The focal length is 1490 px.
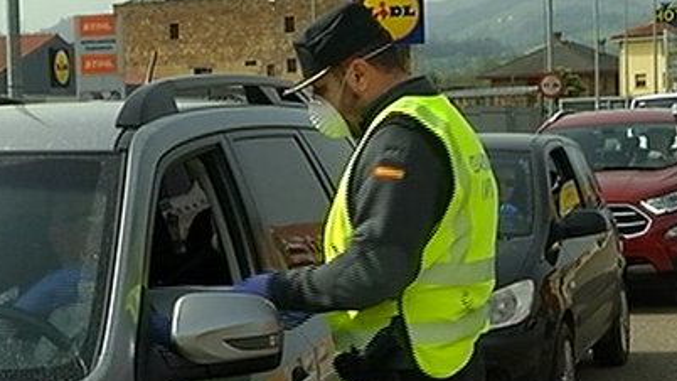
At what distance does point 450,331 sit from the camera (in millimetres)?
3547

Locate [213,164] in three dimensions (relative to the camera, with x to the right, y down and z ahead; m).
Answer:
(-0.34, -0.07, 4.03)

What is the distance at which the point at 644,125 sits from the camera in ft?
49.4

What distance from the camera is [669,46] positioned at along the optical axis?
77.1 meters

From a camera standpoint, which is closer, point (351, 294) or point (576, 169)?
point (351, 294)

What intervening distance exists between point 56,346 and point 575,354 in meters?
5.97

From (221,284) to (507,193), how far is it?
5644mm

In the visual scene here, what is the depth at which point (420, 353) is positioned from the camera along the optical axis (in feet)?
11.5

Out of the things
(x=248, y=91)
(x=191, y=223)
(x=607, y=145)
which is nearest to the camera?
(x=191, y=223)

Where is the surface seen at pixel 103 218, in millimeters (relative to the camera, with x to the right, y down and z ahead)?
(-541, 63, 3409)

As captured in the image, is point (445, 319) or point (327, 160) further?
point (327, 160)

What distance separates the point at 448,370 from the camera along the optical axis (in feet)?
11.6

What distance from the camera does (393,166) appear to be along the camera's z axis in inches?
135

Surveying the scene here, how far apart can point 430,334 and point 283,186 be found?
1083mm

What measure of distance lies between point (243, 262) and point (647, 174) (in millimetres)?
10522

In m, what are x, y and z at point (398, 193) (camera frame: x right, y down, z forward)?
(0.13, 0.01, 3.40)

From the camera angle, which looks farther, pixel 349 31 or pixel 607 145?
pixel 607 145

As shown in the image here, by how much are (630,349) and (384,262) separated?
8.26m

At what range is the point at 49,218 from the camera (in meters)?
3.45

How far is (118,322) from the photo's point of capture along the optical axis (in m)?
3.17

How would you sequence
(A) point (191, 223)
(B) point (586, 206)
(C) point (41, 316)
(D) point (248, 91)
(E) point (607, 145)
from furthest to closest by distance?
(E) point (607, 145) → (B) point (586, 206) → (D) point (248, 91) → (A) point (191, 223) → (C) point (41, 316)

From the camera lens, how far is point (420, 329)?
3.51 meters

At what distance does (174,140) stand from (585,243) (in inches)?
238
